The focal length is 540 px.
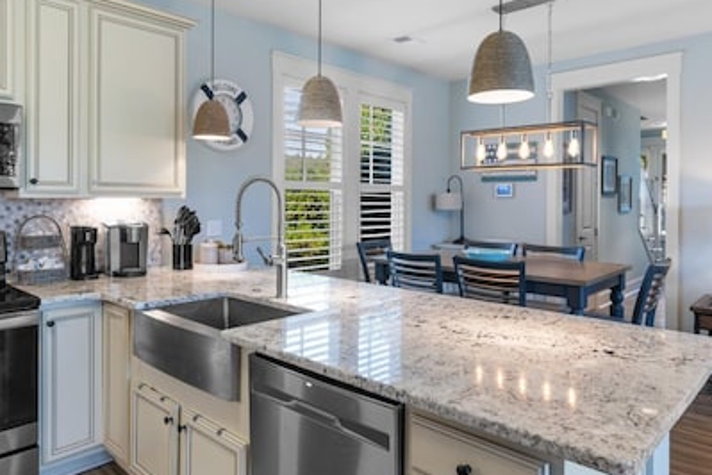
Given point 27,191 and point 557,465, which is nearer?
point 557,465

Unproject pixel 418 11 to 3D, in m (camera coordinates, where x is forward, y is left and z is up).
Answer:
(3.64, -0.43, 1.58)

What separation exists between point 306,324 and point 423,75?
13.9ft

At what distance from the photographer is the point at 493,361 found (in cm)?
148

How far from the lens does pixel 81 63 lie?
2.57m

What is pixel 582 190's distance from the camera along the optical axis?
20.1ft

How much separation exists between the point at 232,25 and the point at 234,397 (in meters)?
2.76

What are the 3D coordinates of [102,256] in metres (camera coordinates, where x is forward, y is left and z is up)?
(2.95, 1.42, -0.10)

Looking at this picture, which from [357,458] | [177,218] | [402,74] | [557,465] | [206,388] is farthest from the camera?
[402,74]

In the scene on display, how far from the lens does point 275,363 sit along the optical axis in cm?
163

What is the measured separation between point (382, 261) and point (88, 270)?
1.99m

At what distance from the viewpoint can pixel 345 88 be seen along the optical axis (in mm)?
4551

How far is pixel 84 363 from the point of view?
2445mm

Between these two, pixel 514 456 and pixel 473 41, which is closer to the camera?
pixel 514 456

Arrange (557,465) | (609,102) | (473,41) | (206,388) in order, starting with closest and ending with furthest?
(557,465) → (206,388) → (473,41) → (609,102)

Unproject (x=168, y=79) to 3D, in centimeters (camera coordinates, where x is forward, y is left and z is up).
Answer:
(294, 108, 91)

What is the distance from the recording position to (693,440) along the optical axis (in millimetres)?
3167

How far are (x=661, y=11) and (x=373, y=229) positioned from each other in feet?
9.18

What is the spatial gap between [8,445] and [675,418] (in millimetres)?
2399

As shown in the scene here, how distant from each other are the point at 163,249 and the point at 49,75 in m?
1.21

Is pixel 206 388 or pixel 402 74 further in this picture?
pixel 402 74

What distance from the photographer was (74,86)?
2555 mm

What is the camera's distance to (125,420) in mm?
2449
